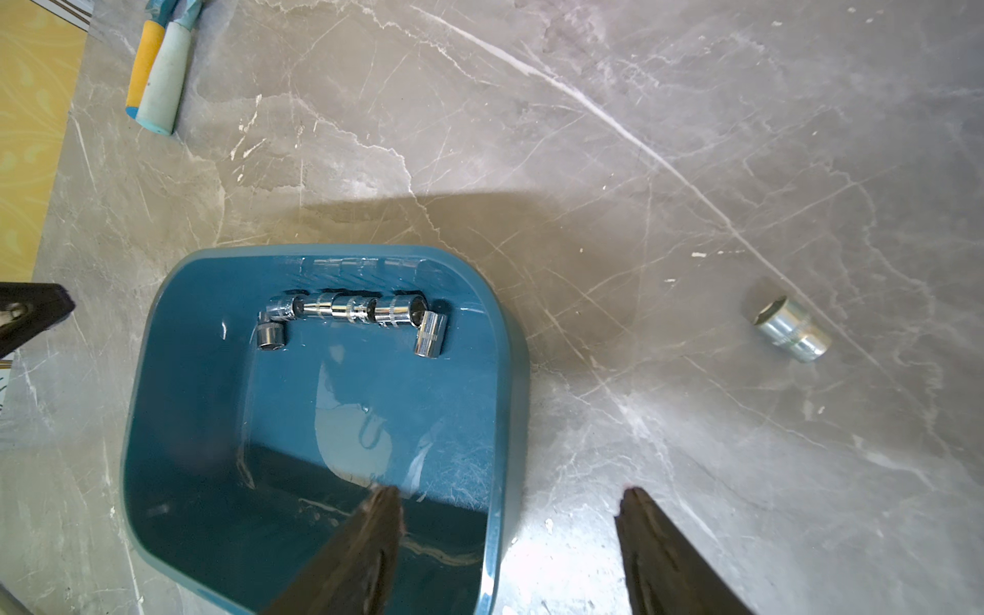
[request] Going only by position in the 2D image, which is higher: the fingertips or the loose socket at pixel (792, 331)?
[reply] The loose socket at pixel (792, 331)
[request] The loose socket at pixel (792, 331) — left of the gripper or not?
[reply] Nope
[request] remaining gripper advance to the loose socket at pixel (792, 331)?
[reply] 63 millimetres
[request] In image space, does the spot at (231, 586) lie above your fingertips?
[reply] Nope
